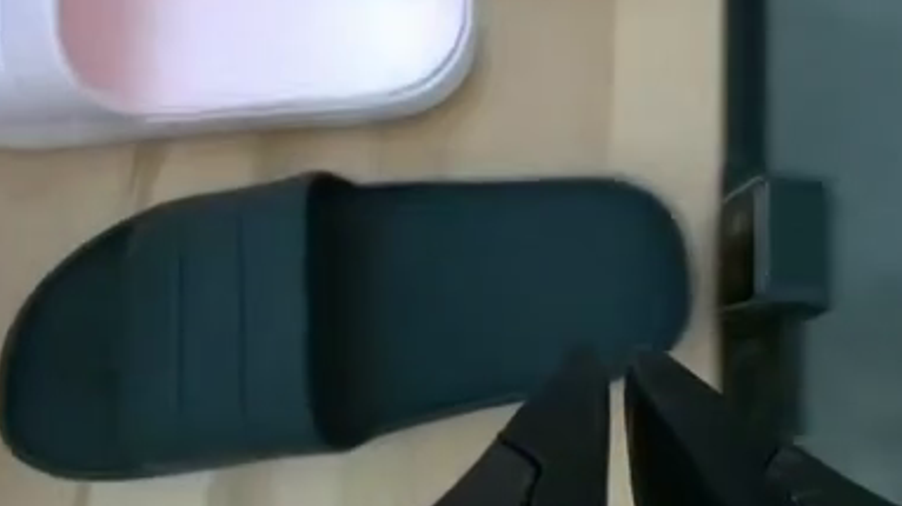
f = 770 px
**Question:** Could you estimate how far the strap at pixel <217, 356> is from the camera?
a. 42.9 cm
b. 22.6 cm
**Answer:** b. 22.6 cm

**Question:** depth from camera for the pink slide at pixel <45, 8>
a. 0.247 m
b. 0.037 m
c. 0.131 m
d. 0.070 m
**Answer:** a. 0.247 m

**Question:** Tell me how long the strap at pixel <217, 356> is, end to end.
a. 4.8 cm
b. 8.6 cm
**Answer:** b. 8.6 cm

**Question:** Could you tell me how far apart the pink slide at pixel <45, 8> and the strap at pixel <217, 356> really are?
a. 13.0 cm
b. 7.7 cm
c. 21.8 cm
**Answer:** a. 13.0 cm

